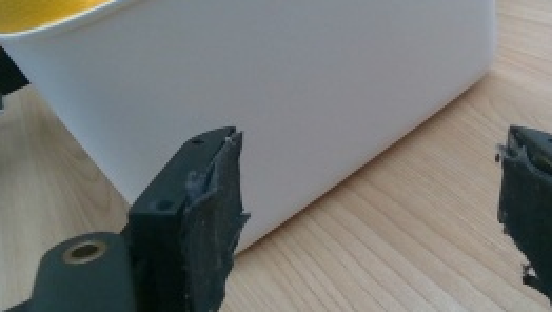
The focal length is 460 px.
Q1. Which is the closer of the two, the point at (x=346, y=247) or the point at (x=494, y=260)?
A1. The point at (x=494, y=260)

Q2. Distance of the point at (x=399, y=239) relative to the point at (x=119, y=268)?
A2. 181 mm

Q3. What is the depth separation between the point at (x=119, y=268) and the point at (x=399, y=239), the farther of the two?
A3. 158 mm

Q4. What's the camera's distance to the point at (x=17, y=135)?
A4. 449 mm

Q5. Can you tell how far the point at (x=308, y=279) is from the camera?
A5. 227 mm

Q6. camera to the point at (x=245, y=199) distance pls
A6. 228 mm

